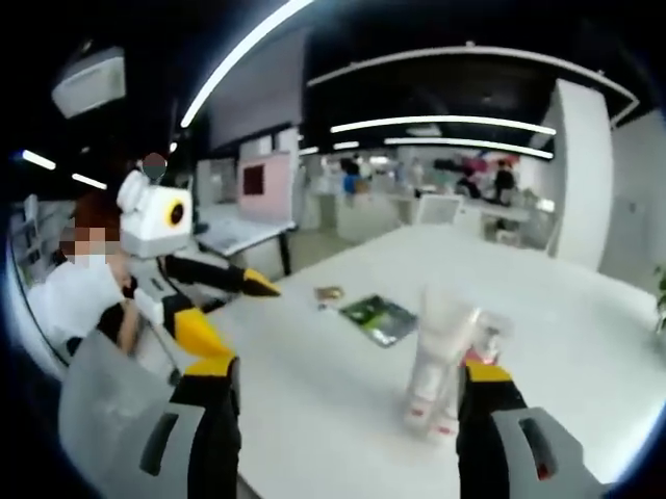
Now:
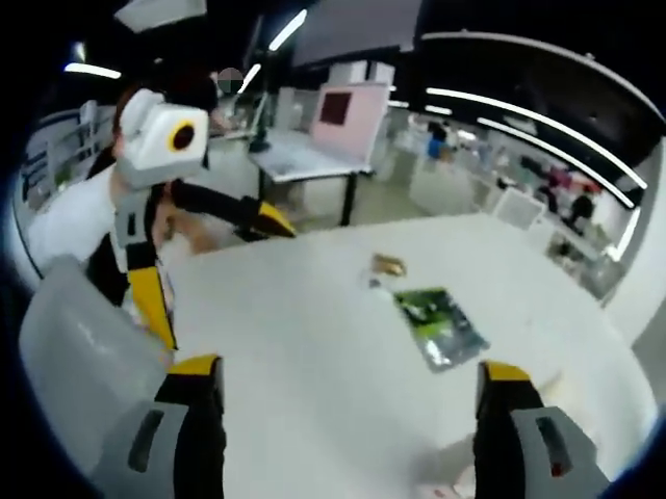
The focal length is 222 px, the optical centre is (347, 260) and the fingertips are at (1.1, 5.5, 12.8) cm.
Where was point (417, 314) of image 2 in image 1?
[359, 316]
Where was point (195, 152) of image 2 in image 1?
[185, 227]
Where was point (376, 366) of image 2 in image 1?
[339, 357]
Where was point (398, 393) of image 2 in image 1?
[361, 368]
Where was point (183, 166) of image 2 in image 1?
[179, 239]
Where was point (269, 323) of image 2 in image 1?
[252, 355]
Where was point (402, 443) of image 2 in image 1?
[371, 395]
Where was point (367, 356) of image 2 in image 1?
[331, 353]
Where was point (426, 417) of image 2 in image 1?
[385, 377]
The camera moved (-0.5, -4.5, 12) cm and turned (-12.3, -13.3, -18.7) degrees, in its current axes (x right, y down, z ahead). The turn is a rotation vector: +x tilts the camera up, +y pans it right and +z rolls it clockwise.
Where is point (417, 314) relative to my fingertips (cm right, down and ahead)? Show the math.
Match in image 1: (359, 316)
Lens distortion: small
Corrected for the turn = (359, 316) rotated by (12.3, 13.3, 18.7) degrees = (399, 278)
Parallax in y = 278 - 314 = -36 px
Pixels from centre = 278 - 260 = 18 px
Depth = (focal length × move down - pixels from centre × move ahead) / parallax = (222 × (-4.5) - 18 × 12) / (-36) = (-999 - 216) / (-36) = -1215 / (-36) = 33.8 cm
Right of the camera ≈ 11.3 cm
Down from the camera ≈ 8.7 cm
From the fingertips = (right, down, depth) - fingertips = (11.3, 8.7, 33.8) - (1.1, 5.5, 12.8) = (10.2, 3.2, 21.0) cm
Between the fingers? no
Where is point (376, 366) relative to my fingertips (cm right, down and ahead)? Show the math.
Match in image 1: (339, 357)
Lens distortion: small
Corrected for the turn = (339, 357) rotated by (12.3, 13.3, 18.7) degrees = (368, 306)
Parallax in y = 306 - 366 = -60 px
Pixels from centre = 306 - 260 = 46 px
Depth = (focal length × move down - pixels from centre × move ahead) / parallax = (222 × (-4.5) - 46 × 12) / (-60) = (-999 - 552) / (-60) = -1551 / (-60) = 25.9 cm
Right of the camera ≈ 3.7 cm
Down from the camera ≈ 13.6 cm
From the fingertips = (right, down, depth) - fingertips = (3.7, 13.6, 25.9) - (1.1, 5.5, 12.8) = (2.6, 8.1, 13.1) cm
Between the fingers? no
